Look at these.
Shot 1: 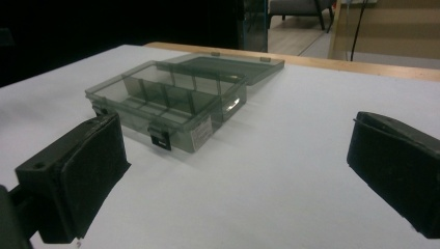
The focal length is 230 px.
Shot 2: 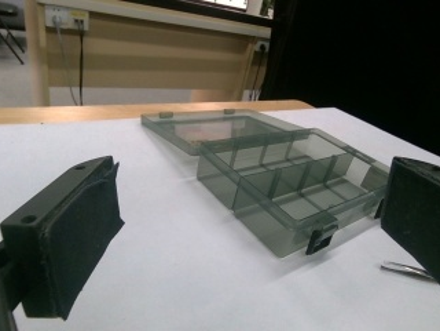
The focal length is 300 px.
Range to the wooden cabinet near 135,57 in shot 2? 148.1 cm.
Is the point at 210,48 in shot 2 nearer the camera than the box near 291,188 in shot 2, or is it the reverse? The box near 291,188 in shot 2.
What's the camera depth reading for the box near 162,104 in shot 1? 34.1 cm.
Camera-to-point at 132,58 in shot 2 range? 147.7 cm.
